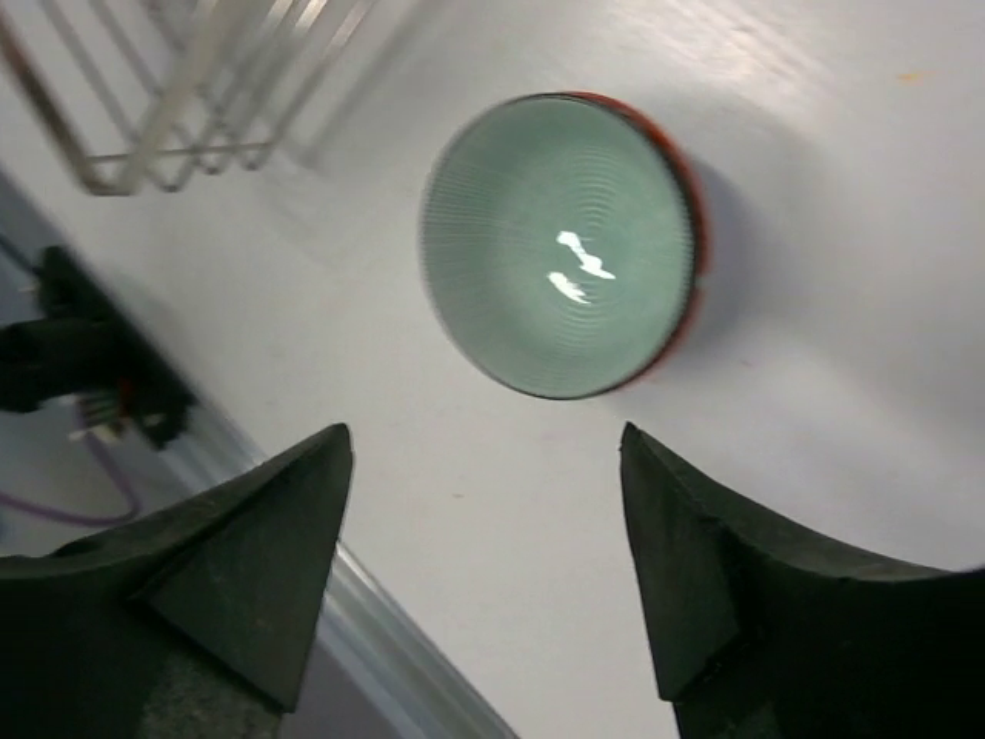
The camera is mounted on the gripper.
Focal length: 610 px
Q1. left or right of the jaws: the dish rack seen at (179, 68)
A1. From what I can see, left.

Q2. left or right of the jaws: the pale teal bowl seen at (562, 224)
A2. From what I can see, right.

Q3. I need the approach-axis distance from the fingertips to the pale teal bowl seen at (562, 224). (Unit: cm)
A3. Roughly 13.4 centimeters.

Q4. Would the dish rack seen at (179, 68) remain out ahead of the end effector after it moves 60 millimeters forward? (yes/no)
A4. yes

